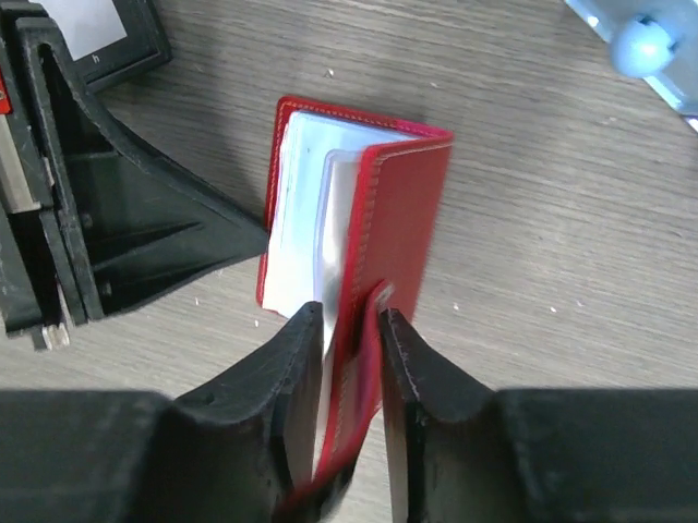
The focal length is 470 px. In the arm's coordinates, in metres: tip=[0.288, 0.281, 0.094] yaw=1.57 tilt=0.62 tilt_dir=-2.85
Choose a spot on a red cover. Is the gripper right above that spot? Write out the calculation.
Red cover: at (402, 166)
Spot straight below the gripper: (349, 316)
Gap right in the image ≈ 0.014 m
Gap up in the image ≈ 0.046 m
Image right, in the arm's axes = (cos(yaw), sin(yaw)) = (cos(1.57), sin(1.57)) = (0.001, 1.000)
Image up, in the arm's axes = (-sin(yaw), cos(yaw)) = (-1.000, 0.001)
Move = gap right · image right + gap up · image up = 0.014 · (0.001, 1.000) + 0.046 · (-1.000, 0.001) = (-0.046, 0.014) m
Goal = tip + move = (0.288, 0.281) + (-0.046, 0.014) = (0.242, 0.295) m
Length of the move = √((-0.046)² + 0.014²) = 0.048 m
Lined up (within 0.02 m)? 0.048 ≥ 0.02, so no
